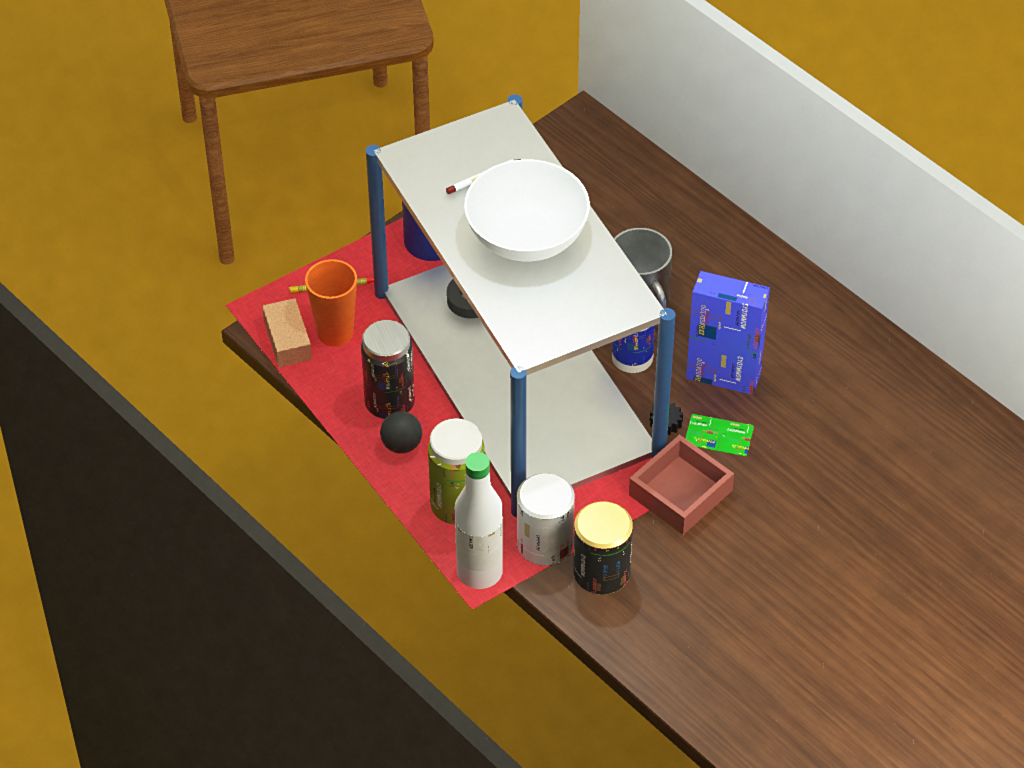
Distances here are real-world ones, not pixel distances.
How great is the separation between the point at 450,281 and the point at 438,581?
3.040 ft

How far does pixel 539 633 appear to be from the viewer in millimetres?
4597

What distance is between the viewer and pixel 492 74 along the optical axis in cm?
543.4

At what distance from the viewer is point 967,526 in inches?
143.30

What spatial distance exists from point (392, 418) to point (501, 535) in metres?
0.264

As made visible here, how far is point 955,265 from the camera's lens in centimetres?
367.7

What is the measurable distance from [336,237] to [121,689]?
146.7 cm

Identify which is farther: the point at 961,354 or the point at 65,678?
the point at 65,678

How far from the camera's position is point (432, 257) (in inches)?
154.80

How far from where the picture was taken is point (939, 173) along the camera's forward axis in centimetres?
361.1

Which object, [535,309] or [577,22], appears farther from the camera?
[577,22]

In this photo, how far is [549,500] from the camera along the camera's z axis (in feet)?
11.582

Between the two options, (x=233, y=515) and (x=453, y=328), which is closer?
(x=233, y=515)

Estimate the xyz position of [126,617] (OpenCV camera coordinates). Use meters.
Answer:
(-0.514, 0.311, 3.685)

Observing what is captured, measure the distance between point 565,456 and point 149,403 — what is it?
55.48 inches

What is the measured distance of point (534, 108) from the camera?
5374mm

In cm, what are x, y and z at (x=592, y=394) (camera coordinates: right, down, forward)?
(11.0, 1.4, 376.6)
